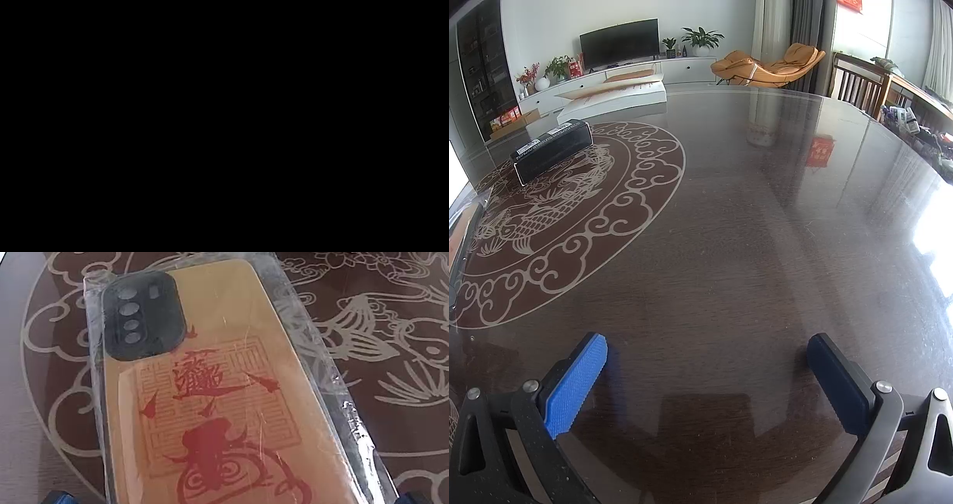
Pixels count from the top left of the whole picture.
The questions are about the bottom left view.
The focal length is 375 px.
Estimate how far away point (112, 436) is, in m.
0.112
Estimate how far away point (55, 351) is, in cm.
15.5
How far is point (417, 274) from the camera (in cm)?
18.7
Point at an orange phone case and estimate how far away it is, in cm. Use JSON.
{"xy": [237, 454], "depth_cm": 10.6}
